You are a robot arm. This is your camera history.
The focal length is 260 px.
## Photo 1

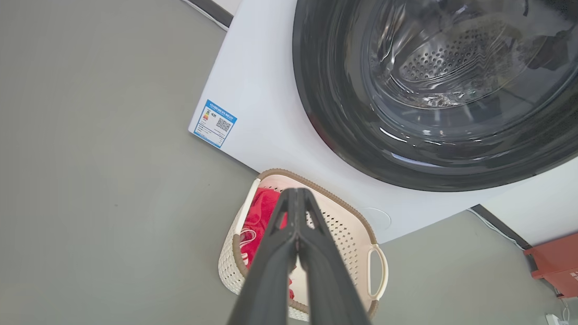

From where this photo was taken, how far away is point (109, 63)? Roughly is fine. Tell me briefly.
The distance from the camera to point (109, 63) is 659 mm.

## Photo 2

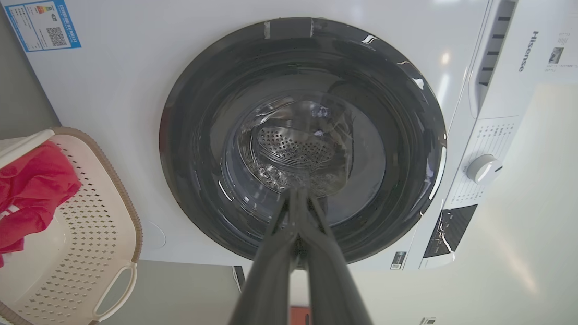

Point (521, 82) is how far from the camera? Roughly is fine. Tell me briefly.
From the lens, point (521, 82) is about 437 mm away.

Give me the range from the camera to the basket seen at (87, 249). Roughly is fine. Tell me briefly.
The camera is separated from the basket seen at (87, 249) by 534 mm.

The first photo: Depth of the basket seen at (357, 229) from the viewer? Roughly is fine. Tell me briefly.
Along the camera's viewing axis, the basket seen at (357, 229) is 584 mm out.

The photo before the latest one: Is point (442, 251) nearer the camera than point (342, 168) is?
no

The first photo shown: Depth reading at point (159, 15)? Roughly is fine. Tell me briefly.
Point (159, 15) is at a depth of 876 mm.

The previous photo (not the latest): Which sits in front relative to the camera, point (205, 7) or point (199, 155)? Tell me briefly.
In the depth comparison of point (205, 7) and point (199, 155), the closer one is point (199, 155).

